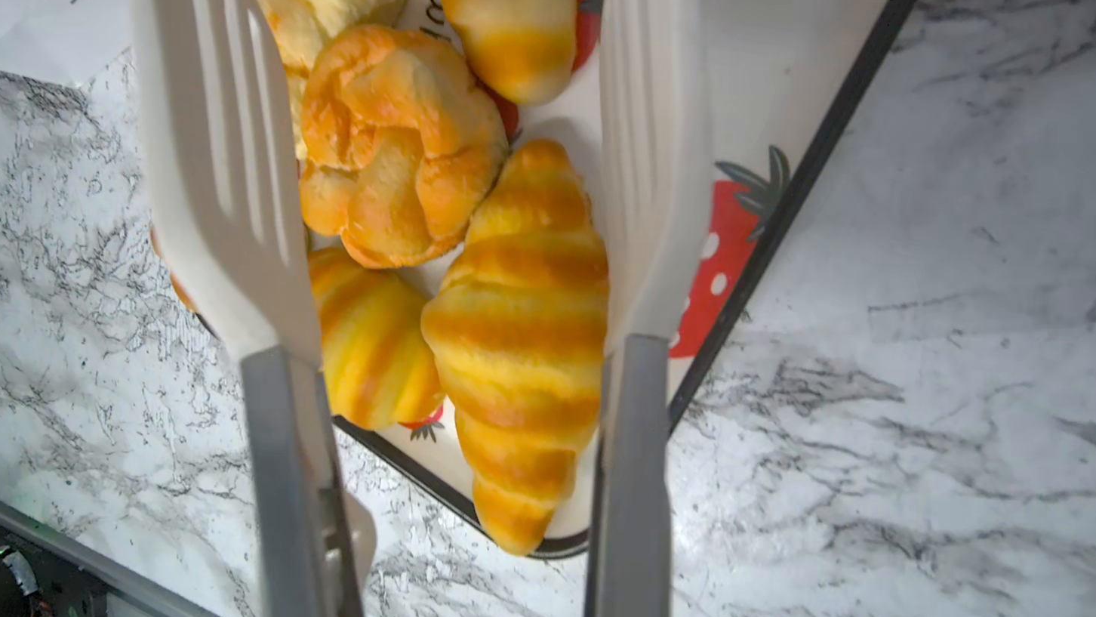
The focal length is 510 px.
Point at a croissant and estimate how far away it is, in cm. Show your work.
Location: (524, 317)
Opposite edges: (493, 539), (531, 143)
Size in the image = √((531 - 493)² + (539 - 143)²) = 398 px
Actual size ≈ 14.6 cm
Distance from the camera = focal length × actual size / size in the image = 510 × 14.6 / 398 = 18.7 cm
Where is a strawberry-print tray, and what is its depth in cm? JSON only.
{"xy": [759, 18], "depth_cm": 17.4}
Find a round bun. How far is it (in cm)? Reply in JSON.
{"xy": [397, 145], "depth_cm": 18.3}
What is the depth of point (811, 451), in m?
0.188
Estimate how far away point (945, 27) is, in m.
0.158
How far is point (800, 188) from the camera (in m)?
0.165
